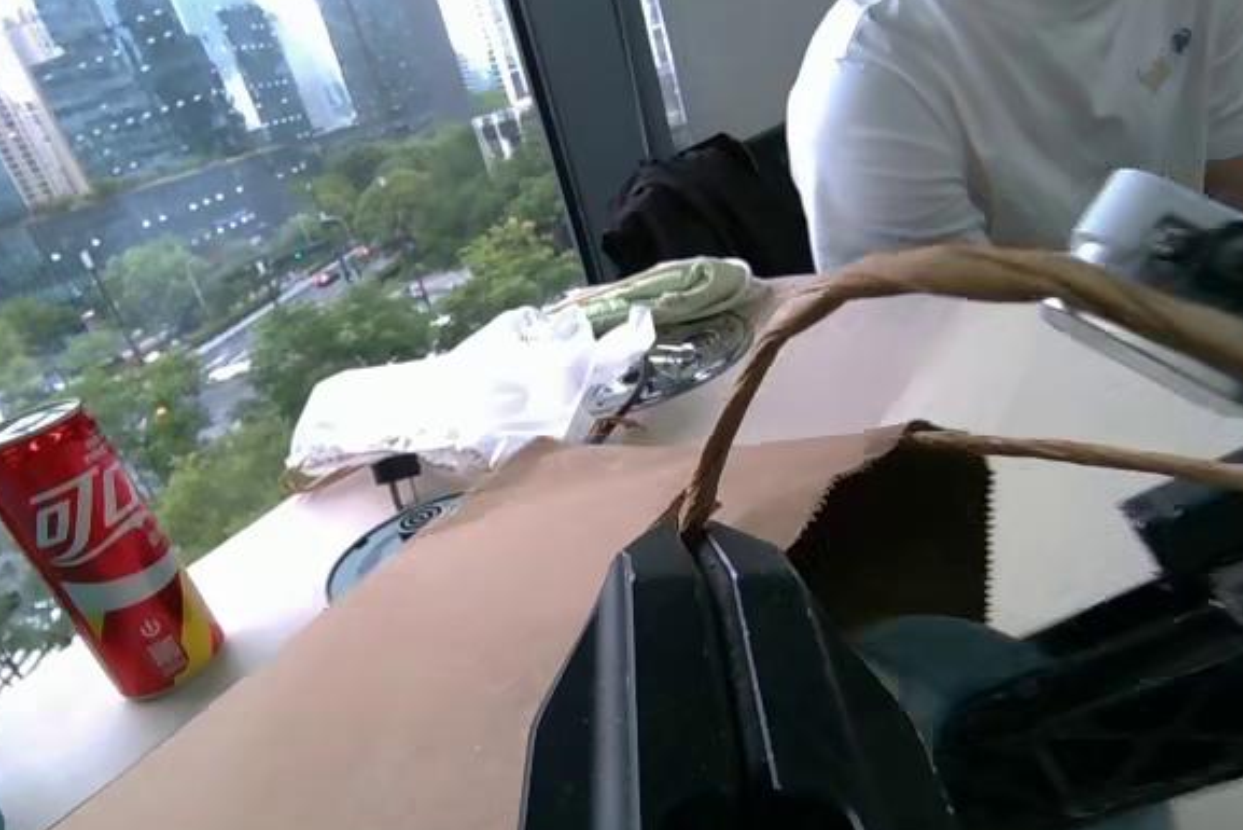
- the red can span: 15.5 centimeters
